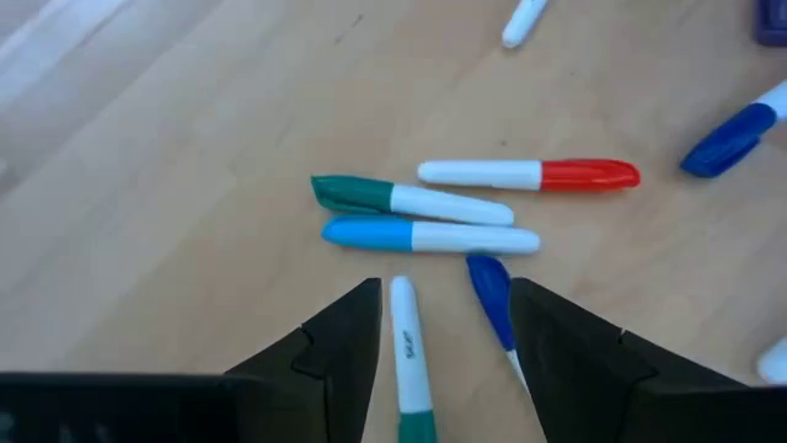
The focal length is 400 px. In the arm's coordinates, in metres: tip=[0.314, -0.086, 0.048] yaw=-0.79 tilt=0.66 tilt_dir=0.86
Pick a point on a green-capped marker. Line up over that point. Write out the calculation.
Green-capped marker: pixel (406, 201)
Where the gripper would land: (430, 314)
Offset right in the picture ~ -0.009 m
Offset up in the picture ~ 0.045 m
Picture right, in the arm's axes = (cos(yaw), sin(yaw)) = (cos(-0.79), sin(-0.79)) = (0.704, -0.710)
Picture up, in the arm's axes = (-sin(yaw), cos(yaw)) = (0.710, 0.704)
Move = offset right * picture right + offset up * picture up = -0.009 * (0.704, -0.710) + 0.045 * (0.710, 0.704) = (0.026, 0.038) m
New position = tip + move = (0.314, -0.086) + (0.026, 0.038) = (0.340, -0.048) m
Distance to move = sqrt(0.026**2 + 0.038**2) = 0.046 m
Lined up before moving (within 0.02 m)? 0.046 >= 0.02, so no
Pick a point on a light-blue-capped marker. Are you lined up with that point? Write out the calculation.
Light-blue-capped marker: pixel (423, 236)
Where the gripper would land: (430, 314)
Offset right in the picture ~ -0.002 m
Offset up in the picture ~ 0.029 m
Picture right, in the arm's axes = (cos(yaw), sin(yaw)) = (cos(-0.79), sin(-0.79)) = (0.704, -0.710)
Picture up, in the arm's axes = (-sin(yaw), cos(yaw)) = (0.710, 0.704)
Move = offset right * picture right + offset up * picture up = -0.002 * (0.704, -0.710) + 0.029 * (0.710, 0.704) = (0.019, 0.022) m
New position = tip + move = (0.314, -0.086) + (0.019, 0.022) = (0.333, -0.064) m
Distance to move = sqrt(0.019**2 + 0.022**2) = 0.029 m
Lined up (within 0.02 m)? 0.029 >= 0.02, so no
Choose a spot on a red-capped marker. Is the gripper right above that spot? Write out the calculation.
Red-capped marker: pixel (530, 175)
Where the gripper would land: (430, 314)
Offset right in the picture ~ 0.042 m
Offset up in the picture ~ 0.054 m
Picture right, in the arm's axes = (cos(yaw), sin(yaw)) = (cos(-0.79), sin(-0.79)) = (0.704, -0.710)
Picture up, in the arm's axes = (-sin(yaw), cos(yaw)) = (0.710, 0.704)
Move = offset right * picture right + offset up * picture up = 0.042 * (0.704, -0.710) + 0.054 * (0.710, 0.704) = (0.068, 0.008) m
New position = tip + move = (0.314, -0.086) + (0.068, 0.008) = (0.382, -0.078) m
Distance to move = sqrt(0.068**2 + 0.008**2) = 0.068 m
Lined up (within 0.02 m)? 0.068 >= 0.02, so no
